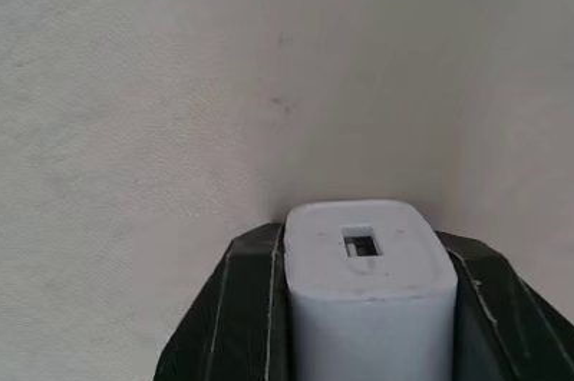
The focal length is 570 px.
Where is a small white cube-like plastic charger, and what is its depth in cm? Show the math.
Location: (369, 322)
Edge pixels: (294, 358), (451, 358)
Size in the image = 451 - 294 = 157 px
Real size ≈ 2.1 cm
Depth = focal length × real size / size in the image = 570 × 2.1 / 157 = 7.6 cm
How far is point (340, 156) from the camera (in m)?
0.094
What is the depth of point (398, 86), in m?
0.088
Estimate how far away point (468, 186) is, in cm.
9.6
